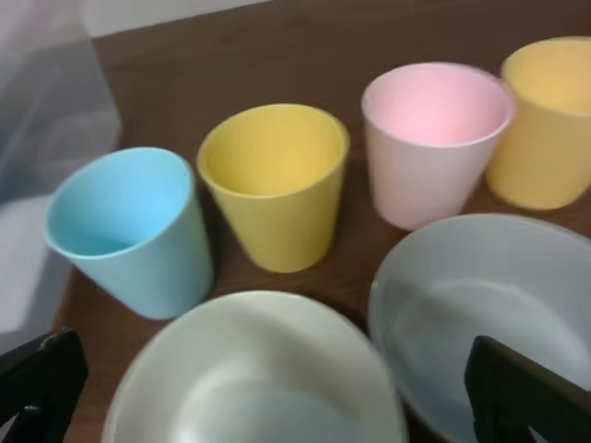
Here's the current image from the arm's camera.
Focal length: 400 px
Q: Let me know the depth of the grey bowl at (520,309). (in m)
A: 0.225 metres.
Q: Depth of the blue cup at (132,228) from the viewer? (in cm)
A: Maybe 24.5 centimetres.
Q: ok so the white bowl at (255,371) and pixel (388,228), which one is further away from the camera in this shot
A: Pixel (388,228).
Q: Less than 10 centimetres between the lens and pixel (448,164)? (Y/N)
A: N
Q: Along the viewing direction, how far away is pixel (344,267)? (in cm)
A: Around 25.5 centimetres.
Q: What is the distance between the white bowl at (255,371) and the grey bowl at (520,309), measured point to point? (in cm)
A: That's roughly 14.8 centimetres.
